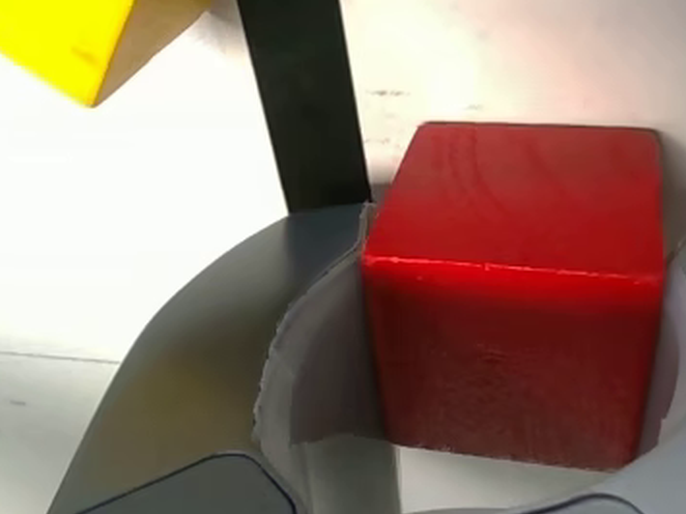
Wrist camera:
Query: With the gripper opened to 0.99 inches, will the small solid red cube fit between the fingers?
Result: No
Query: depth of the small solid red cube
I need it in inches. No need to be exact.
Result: 4
